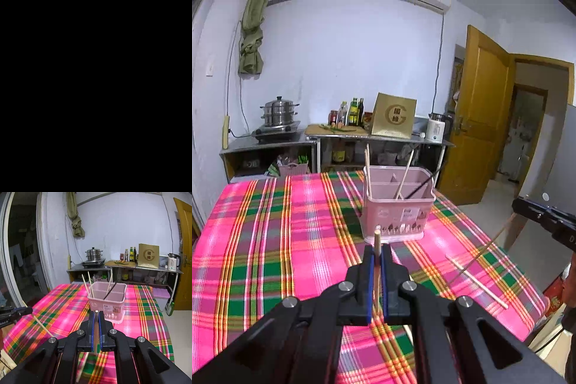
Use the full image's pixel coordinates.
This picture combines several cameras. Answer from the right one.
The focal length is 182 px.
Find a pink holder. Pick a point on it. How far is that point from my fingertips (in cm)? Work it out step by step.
Where the fingertips would meet: at (375, 250), depth: about 13.1 cm
Pink holder: at (396, 213), depth: about 36.8 cm
Ahead = object depth - fingertip depth = 36.8 - 13.1 = 23.7 cm
Right of the fingertips: about 4.2 cm
Down from the fingertips: about -1.4 cm
Distance = sqrt(ahead^2 + right^2 + down^2) = sqrt(23.7^2 + 4.2^2 + (-1.4)^2) = 24.1 cm
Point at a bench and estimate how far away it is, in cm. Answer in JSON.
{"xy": [266, 236], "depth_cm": 35.7}
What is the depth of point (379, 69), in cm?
130.8
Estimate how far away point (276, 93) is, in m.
1.181
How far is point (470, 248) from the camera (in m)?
0.407
